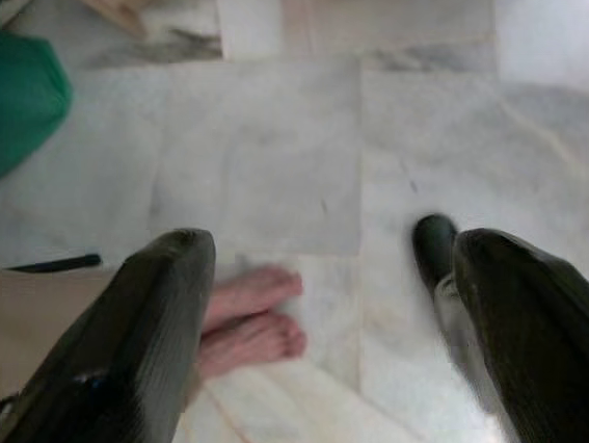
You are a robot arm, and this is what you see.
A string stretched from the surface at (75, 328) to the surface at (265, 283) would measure 58.8 cm.
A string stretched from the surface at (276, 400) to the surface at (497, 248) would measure 67.0 cm.
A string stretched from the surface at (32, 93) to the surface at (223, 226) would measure 46.2 cm.
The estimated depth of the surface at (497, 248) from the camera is 8.4 cm.
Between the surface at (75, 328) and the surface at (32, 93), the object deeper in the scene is the surface at (32, 93).
